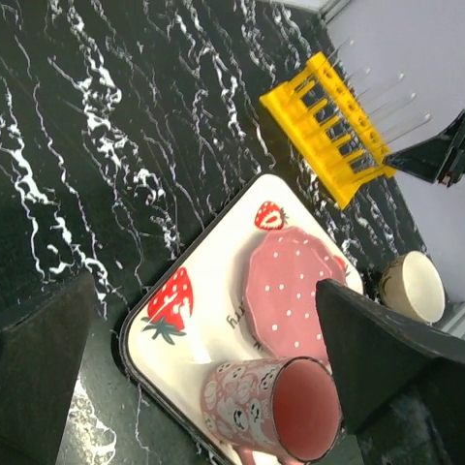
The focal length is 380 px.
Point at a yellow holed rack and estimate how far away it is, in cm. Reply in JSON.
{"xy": [294, 116], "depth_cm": 63.6}
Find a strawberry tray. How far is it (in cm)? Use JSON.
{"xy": [187, 326], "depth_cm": 42.4}
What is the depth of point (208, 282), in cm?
45.7
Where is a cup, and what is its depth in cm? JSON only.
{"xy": [411, 288], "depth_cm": 59.8}
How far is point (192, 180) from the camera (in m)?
0.496
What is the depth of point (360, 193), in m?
0.709
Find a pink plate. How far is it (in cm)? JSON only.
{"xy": [291, 261], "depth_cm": 53.1}
